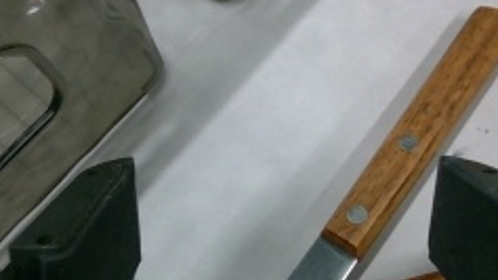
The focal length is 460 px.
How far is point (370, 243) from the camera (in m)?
0.128
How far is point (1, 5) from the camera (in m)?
0.093
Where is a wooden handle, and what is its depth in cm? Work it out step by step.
Pixel: (465, 68)
Endpoints: (404, 115), (442, 141)
Span in the image = sqrt((442 - 404)^2 + (141 - 115)^2) = 46 px
True span ≈ 1.4 cm
Distance from the camera = focal length * true span / span in the image = 460 * 1.4 / 46 = 14.0 cm
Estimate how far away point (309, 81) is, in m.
0.160
